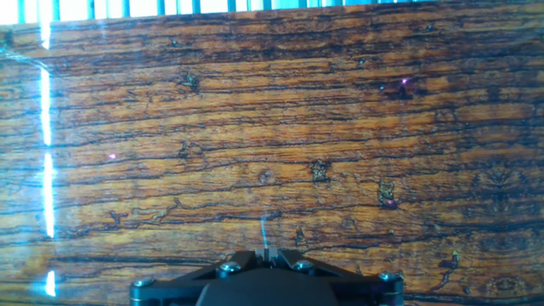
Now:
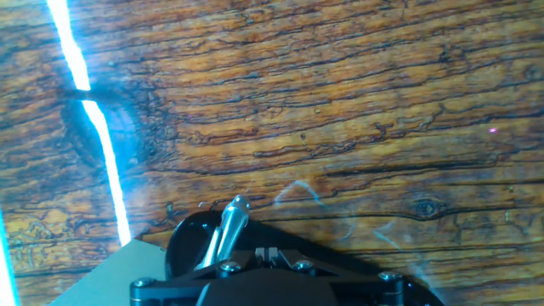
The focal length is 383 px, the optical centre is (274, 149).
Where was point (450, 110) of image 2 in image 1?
[185, 206]
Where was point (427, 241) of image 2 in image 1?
out of view
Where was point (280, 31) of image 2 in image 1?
[27, 111]
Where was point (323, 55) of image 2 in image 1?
[66, 138]
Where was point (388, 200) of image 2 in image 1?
[115, 291]
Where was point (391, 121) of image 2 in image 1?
[126, 211]
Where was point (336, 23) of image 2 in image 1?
[81, 109]
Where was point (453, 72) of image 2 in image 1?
[190, 169]
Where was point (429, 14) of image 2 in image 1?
[172, 111]
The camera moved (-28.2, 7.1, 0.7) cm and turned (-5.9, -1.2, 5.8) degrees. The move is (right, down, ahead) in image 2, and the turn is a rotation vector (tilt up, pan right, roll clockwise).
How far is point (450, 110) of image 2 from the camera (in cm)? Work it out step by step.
Same point in image 1: (185, 206)
Lens distortion: small
Corrected for the turn = (185, 206) rotated by (5.9, 1.2, -5.8) degrees = (198, 174)
Shift in x = 198 - 450 = -252 px
Pixels from centre = 198 - 274 = -76 px
Depth = (focal length * move right - pixels from centre * move ahead) / shift = (383 * (-28.2) - (-76) * 0.7) / (-252) = (-10800.6 - (-53.2)) / (-252) = -10747.4 / (-252) = 42.6 cm
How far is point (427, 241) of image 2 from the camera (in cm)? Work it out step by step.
Same point in image 1: out of view, so can't triangulate
Depth: about 44.0 cm
